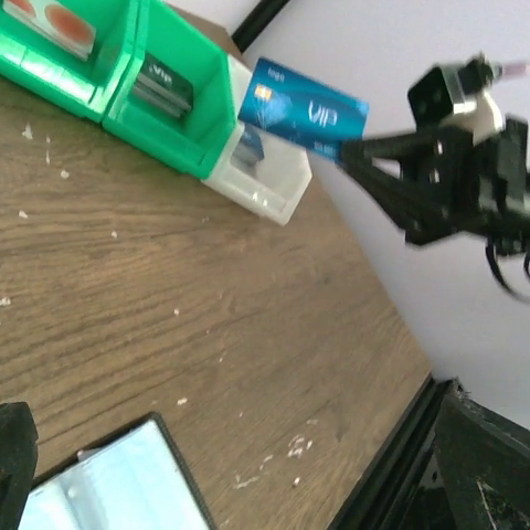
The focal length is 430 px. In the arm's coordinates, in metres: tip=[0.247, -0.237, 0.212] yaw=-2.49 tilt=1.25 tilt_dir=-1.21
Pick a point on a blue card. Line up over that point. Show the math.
Blue card: pixel (290, 105)
Going straight down, the gripper lands: left of the picture
Gap right in the picture ≈ 0.063 m
Gap up in the picture ≈ 0.231 m
Picture right, in the arm's axes = (cos(yaw), sin(yaw)) = (cos(-2.49), sin(-2.49)) = (-0.795, -0.606)
Picture up, in the arm's axes = (-sin(yaw), cos(yaw)) = (0.606, -0.795)
Move = gap right * picture right + gap up * picture up = 0.063 * (-0.795, -0.606) + 0.231 * (0.606, -0.795) = (0.090, -0.222) m
New position = tip + move = (0.247, -0.237) + (0.090, -0.222) = (0.337, -0.459) m
Distance to move = sqrt(0.090^2 + (-0.222)^2) = 0.240 m
Lined up already (within 0.02 m)? 0.240 >= 0.02, so no
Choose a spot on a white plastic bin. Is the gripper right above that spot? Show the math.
White plastic bin: pixel (268, 190)
Going straight down, the gripper lands: left of the picture
Gap right in the picture ≈ 0.180 m
Gap up in the picture ≈ 0.358 m
Picture right, in the arm's axes = (cos(yaw), sin(yaw)) = (cos(-2.49), sin(-2.49)) = (-0.795, -0.606)
Picture up, in the arm's axes = (-sin(yaw), cos(yaw)) = (0.606, -0.795)
Move = gap right * picture right + gap up * picture up = 0.180 * (-0.795, -0.606) + 0.358 * (0.606, -0.795) = (0.074, -0.394) m
New position = tip + move = (0.247, -0.237) + (0.074, -0.394) = (0.321, -0.631) m
Distance to move = sqrt(0.074^2 + (-0.394)^2) = 0.401 m
Lined up (within 0.02 m)? 0.401 >= 0.02, so no
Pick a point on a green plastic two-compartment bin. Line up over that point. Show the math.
Green plastic two-compartment bin: pixel (190, 142)
Going straight down, the gripper lands: left of the picture
Gap right in the picture ≈ 0.069 m
Gap up in the picture ≈ 0.345 m
Picture right, in the arm's axes = (cos(yaw), sin(yaw)) = (cos(-2.49), sin(-2.49)) = (-0.795, -0.606)
Picture up, in the arm's axes = (-sin(yaw), cos(yaw)) = (0.606, -0.795)
Move = gap right * picture right + gap up * picture up = 0.069 * (-0.795, -0.606) + 0.345 * (0.606, -0.795) = (0.154, -0.316) m
New position = tip + move = (0.247, -0.237) + (0.154, -0.316) = (0.401, -0.553) m
Distance to move = sqrt(0.154^2 + (-0.316)^2) = 0.352 m
Lined up already (within 0.02 m)? 0.352 >= 0.02, so no
